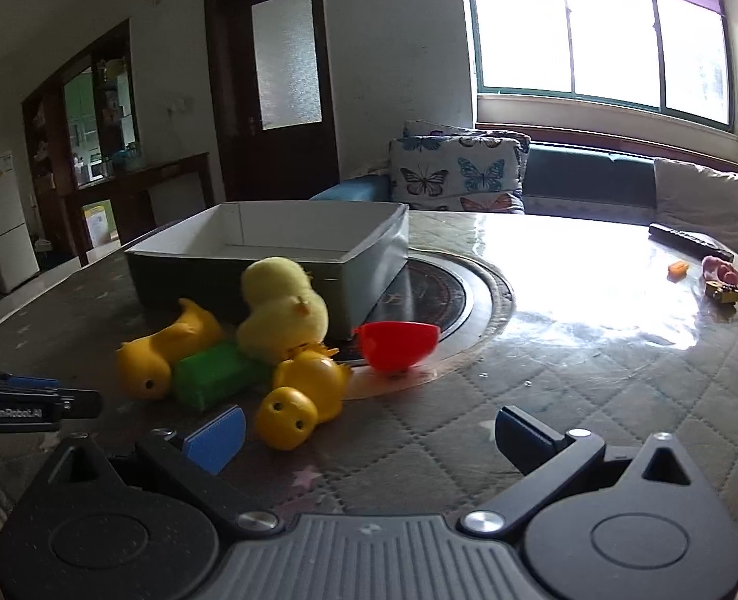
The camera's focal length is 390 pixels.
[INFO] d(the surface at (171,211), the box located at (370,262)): 287.0 cm
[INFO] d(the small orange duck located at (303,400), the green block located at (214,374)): 7.8 cm
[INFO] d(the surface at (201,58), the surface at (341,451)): 278.2 cm
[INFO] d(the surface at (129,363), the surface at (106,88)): 369.9 cm
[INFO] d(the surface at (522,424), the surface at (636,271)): 41.0 cm
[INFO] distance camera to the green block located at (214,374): 24.0 cm
